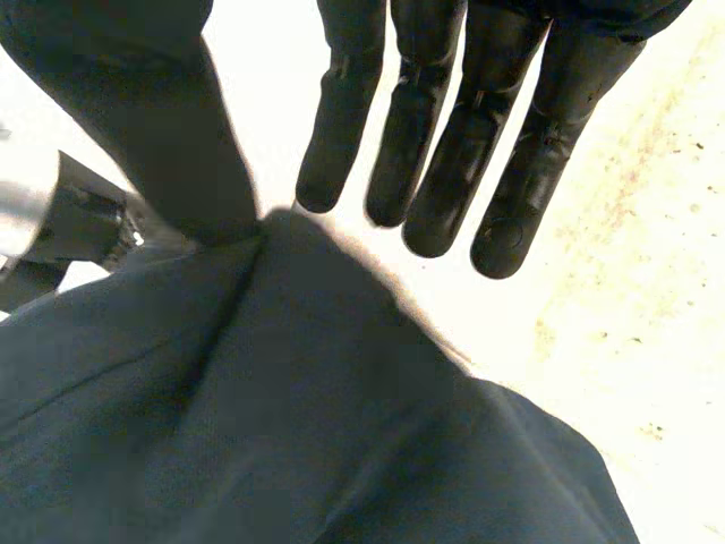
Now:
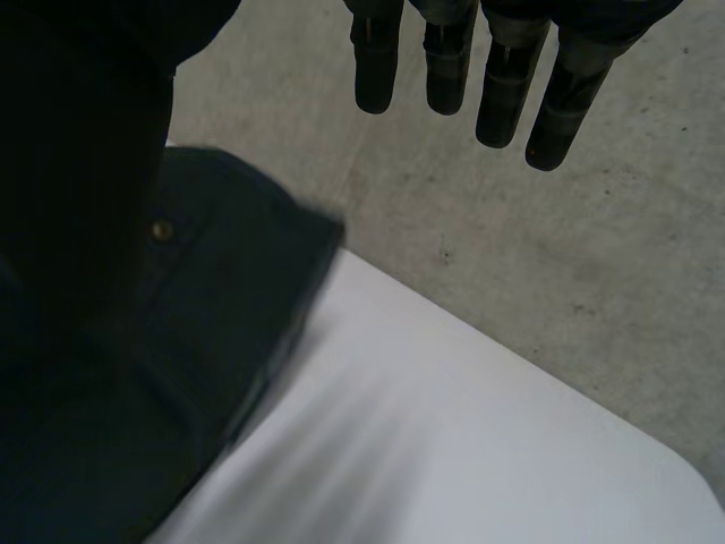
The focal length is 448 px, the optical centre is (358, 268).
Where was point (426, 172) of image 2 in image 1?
[630, 332]
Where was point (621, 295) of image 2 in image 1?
out of view
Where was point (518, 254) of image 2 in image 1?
out of view
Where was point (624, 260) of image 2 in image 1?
out of view
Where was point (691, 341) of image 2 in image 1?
out of view
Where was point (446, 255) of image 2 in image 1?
[659, 429]
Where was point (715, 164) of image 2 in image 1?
out of view
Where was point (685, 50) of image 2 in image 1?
out of view
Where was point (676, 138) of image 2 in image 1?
out of view
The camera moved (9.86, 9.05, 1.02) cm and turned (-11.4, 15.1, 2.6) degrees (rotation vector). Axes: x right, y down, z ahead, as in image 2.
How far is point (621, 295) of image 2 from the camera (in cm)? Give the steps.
Same point in image 1: out of view, so can't triangulate
Estimated depth ≈ 60.9 cm
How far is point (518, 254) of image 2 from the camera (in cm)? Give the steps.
Same point in image 1: out of view, so can't triangulate
Estimated depth ≈ 65.1 cm
